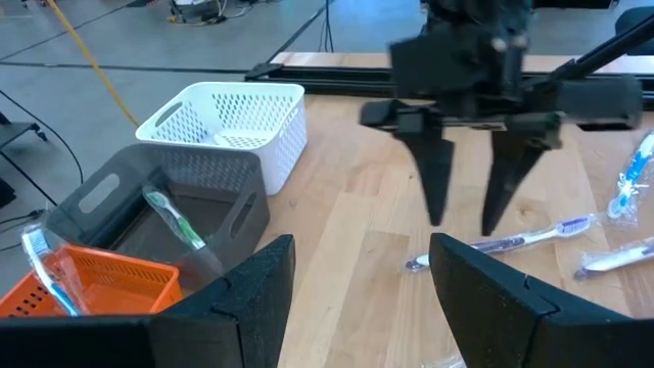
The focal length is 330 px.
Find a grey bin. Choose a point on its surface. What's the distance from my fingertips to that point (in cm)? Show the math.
Where the fingertips would meet: pixel (360, 245), depth: about 11.0 cm
Grey bin: pixel (209, 178), depth: about 42.0 cm
Forward = object depth - fingertip depth = 42.0 - 11.0 = 31.0 cm
Right of the fingertips: about -16.2 cm
Down from the fingertips: about -3.0 cm
Total distance = sqrt(forward^2 + right^2 + down^2) = sqrt(31.0^2 + (-16.2)^2 + (-3.0)^2) = 35.1 cm
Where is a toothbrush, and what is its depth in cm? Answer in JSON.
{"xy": [570, 228], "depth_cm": 32.8}
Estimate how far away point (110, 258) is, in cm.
31.3
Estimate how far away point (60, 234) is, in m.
0.337
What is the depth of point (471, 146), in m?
0.449
